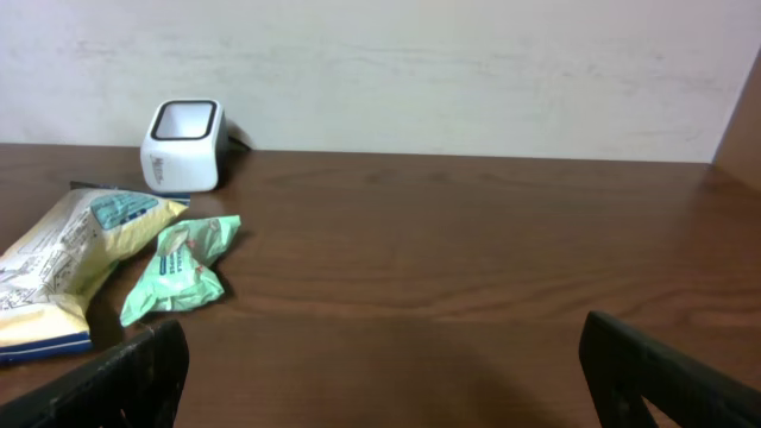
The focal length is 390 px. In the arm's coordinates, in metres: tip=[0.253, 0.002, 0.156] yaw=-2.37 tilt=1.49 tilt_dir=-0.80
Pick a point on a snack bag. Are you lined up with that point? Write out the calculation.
Snack bag: pixel (178, 285)
Spot straight below the gripper: below the picture
Gap right in the picture ≈ -0.155 m
Gap up in the picture ≈ 0.169 m
Picture right, in the arm's axes = (cos(yaw), sin(yaw)) = (cos(-2.37), sin(-2.37)) = (-0.717, -0.697)
Picture up, in the arm's axes = (-sin(yaw), cos(yaw)) = (0.697, -0.717)
Move = gap right · picture right + gap up · picture up = -0.155 · (-0.717, -0.697) + 0.169 · (0.697, -0.717) = (0.229, -0.013) m
Goal = tip + move = (0.253, 0.002) + (0.229, -0.013) = (0.482, -0.011) m
Length of the move = √(0.229² + (-0.013)²) = 0.229 m
Lined up (within 0.02 m)? 0.229 ≥ 0.02, so no
